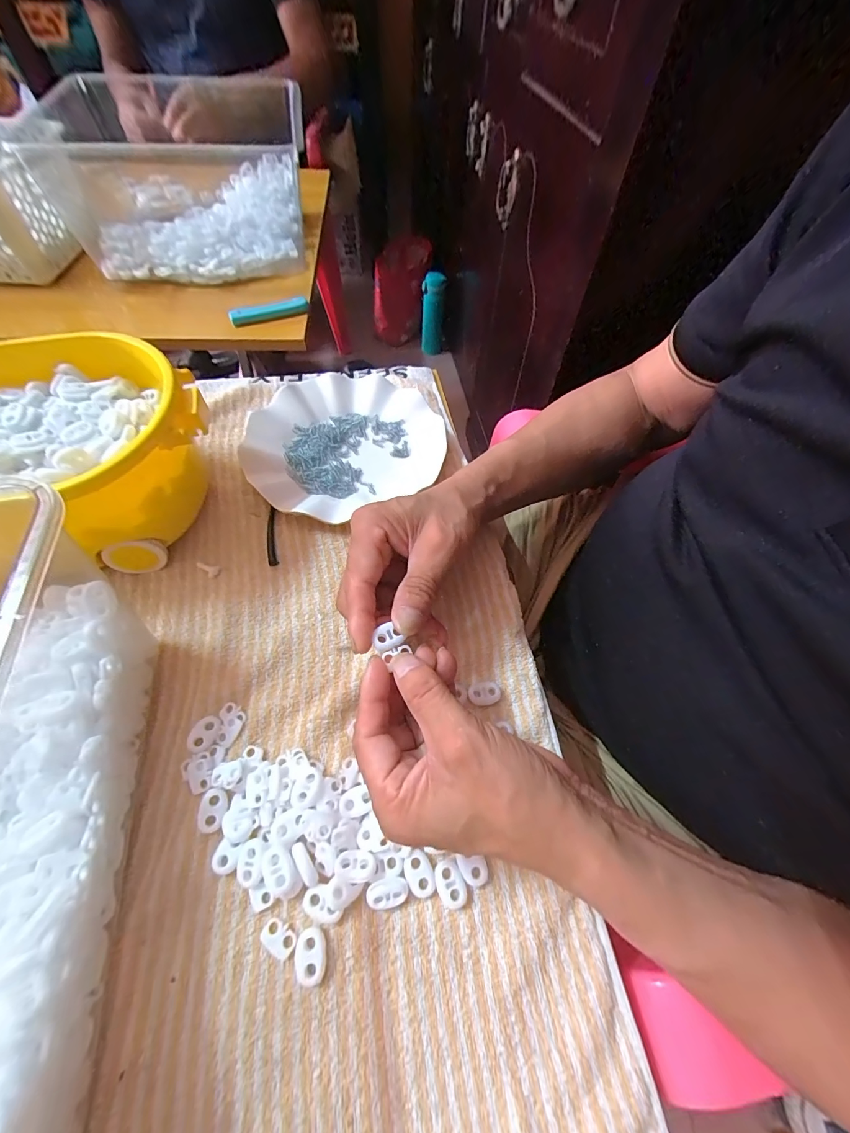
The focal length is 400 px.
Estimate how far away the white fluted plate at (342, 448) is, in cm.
38.8
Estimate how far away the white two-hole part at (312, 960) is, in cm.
20.9
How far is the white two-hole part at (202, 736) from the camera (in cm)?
25.8
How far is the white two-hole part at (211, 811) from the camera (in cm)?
23.7
